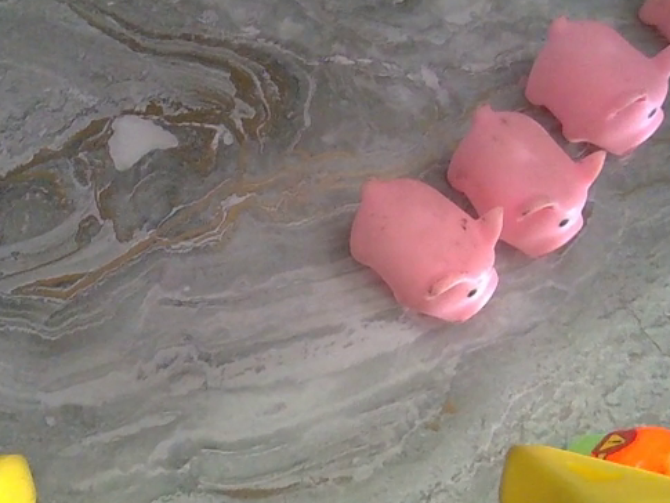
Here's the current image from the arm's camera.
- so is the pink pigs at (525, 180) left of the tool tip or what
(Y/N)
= N
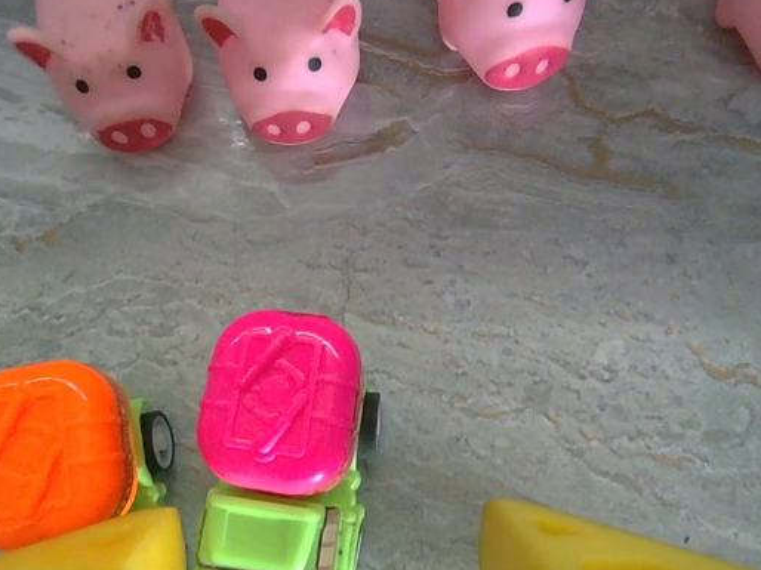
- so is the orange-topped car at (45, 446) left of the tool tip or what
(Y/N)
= Y
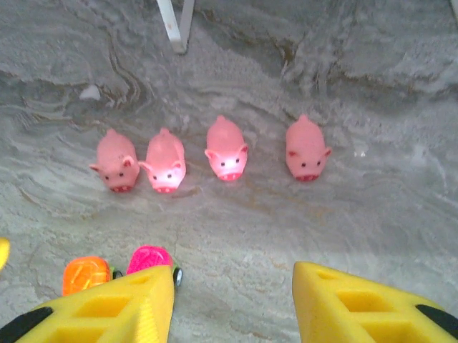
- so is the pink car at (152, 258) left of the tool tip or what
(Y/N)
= Y
